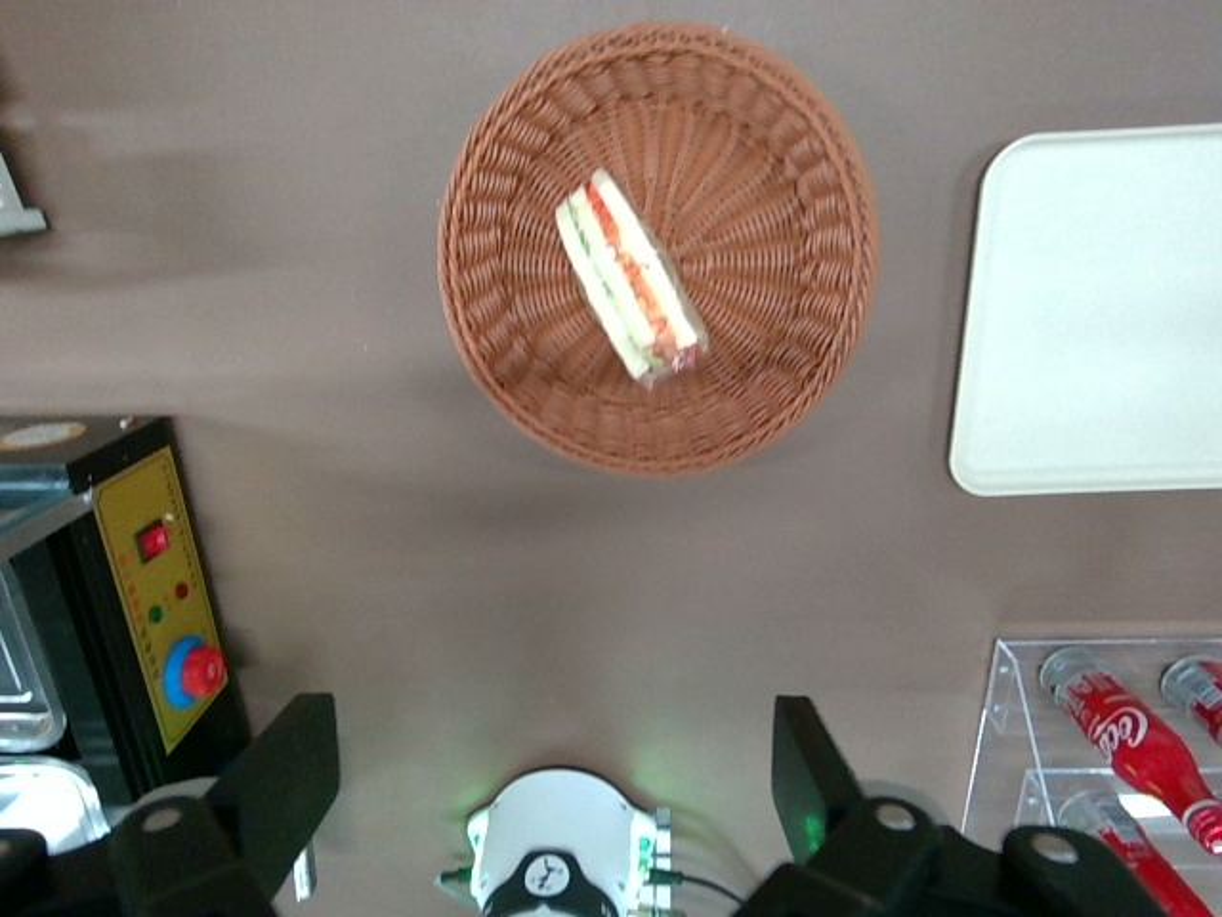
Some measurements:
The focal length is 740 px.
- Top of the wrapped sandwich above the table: 0.127 meters
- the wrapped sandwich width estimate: 0.055 meters
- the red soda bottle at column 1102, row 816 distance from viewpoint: 0.601 meters
